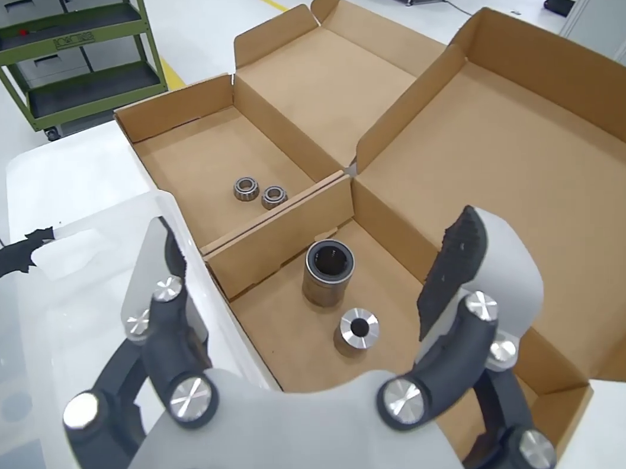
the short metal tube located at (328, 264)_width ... 0.046 m
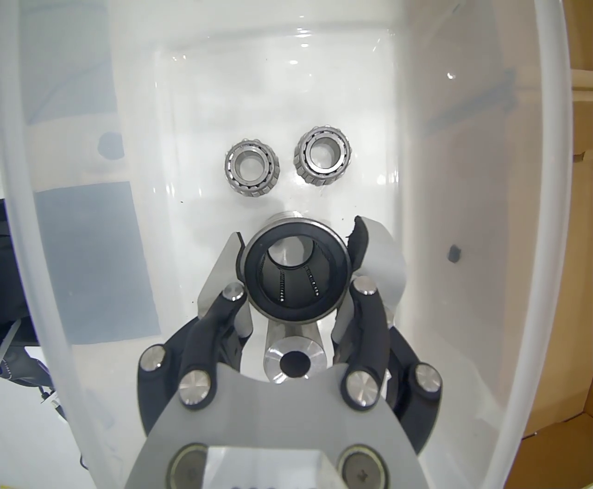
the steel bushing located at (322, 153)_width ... 0.039 m
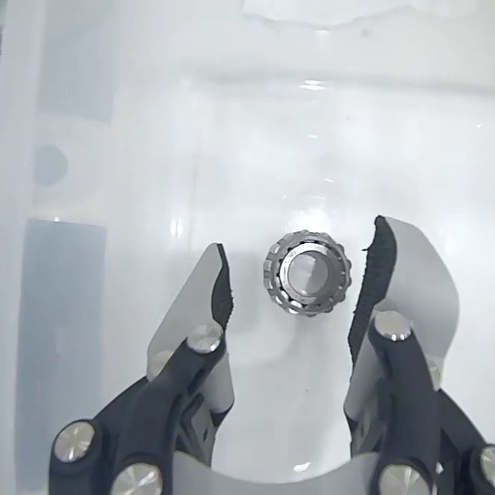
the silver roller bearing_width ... 0.036 m
